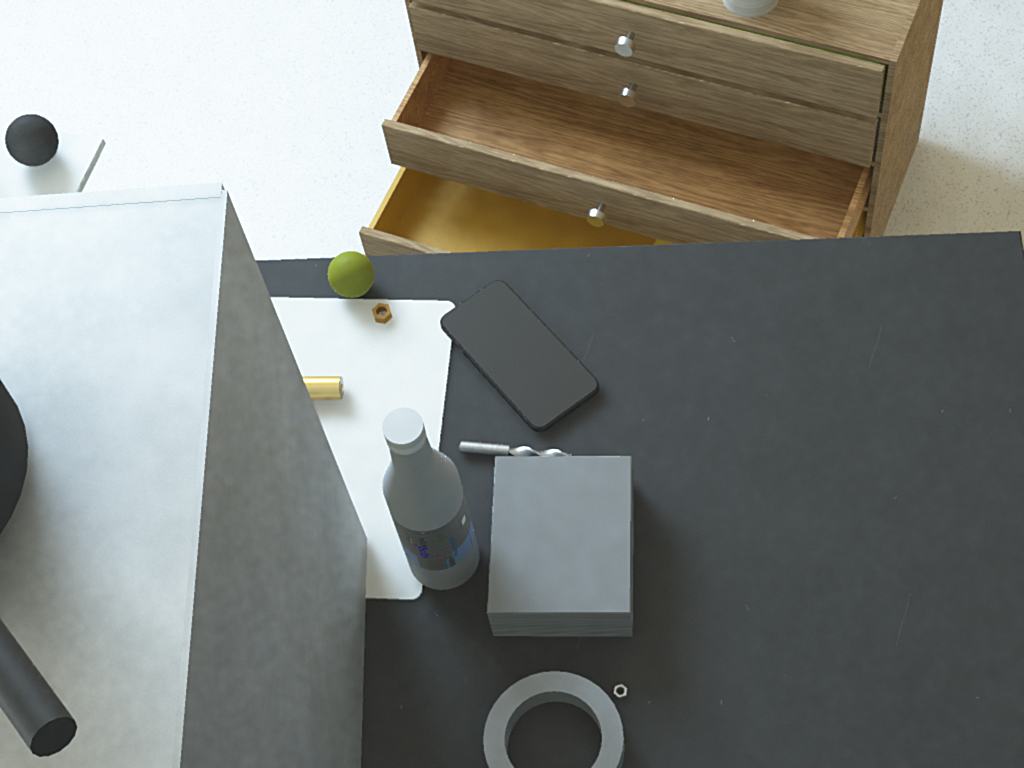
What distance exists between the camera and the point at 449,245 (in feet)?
8.066

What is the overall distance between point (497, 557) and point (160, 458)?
48.8 cm

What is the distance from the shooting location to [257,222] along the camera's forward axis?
265.2 centimetres

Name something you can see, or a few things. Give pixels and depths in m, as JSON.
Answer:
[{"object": "ball", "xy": [351, 274], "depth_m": 1.534}]

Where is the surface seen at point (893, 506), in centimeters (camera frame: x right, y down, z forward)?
(31.7, 10.2, 141.5)

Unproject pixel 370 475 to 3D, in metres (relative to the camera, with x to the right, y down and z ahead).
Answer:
(-0.123, 0.079, 1.474)

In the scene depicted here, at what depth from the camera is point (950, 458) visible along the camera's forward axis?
1.432 m

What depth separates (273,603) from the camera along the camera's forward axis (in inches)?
42.13

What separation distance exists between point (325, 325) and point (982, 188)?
1350 mm

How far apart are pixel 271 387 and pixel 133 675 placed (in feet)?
0.924

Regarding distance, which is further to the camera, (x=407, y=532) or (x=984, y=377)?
(x=984, y=377)

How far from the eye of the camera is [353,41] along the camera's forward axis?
2.819 meters

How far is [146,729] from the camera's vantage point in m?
0.851

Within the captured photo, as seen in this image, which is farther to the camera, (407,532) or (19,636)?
(407,532)

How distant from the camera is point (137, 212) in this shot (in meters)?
1.014

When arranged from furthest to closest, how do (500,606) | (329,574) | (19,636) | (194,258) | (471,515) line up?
1. (471,515)
2. (500,606)
3. (329,574)
4. (194,258)
5. (19,636)

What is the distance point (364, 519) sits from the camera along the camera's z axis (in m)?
1.454

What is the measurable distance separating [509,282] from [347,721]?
1.495ft
